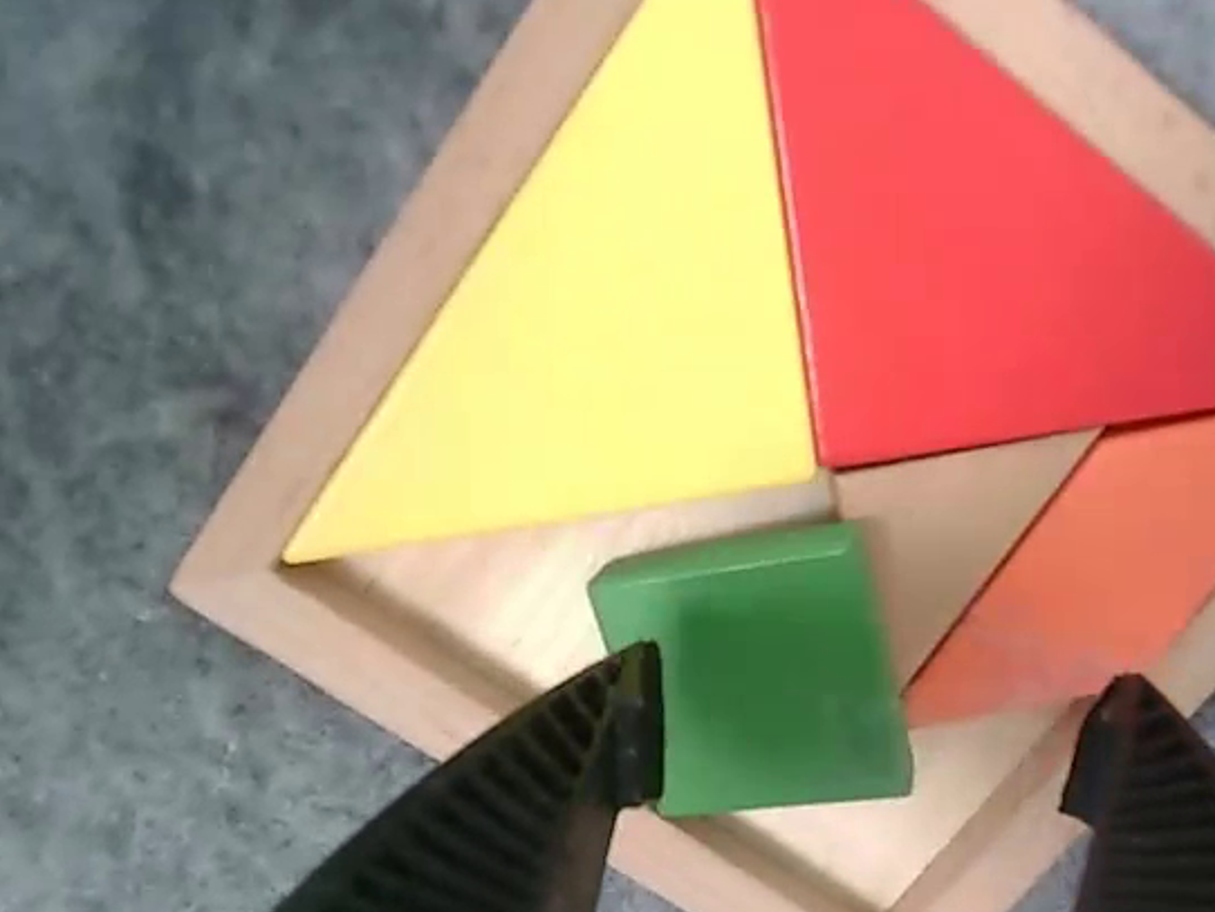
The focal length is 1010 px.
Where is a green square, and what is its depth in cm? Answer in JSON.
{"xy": [783, 695], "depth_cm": 12.7}
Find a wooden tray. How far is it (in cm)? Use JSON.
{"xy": [868, 897], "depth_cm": 15.1}
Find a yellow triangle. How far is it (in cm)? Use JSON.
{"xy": [608, 364], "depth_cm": 12.1}
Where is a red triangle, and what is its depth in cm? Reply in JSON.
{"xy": [1003, 292], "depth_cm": 12.1}
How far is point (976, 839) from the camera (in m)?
0.14
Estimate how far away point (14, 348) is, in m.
0.12
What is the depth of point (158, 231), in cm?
12.2
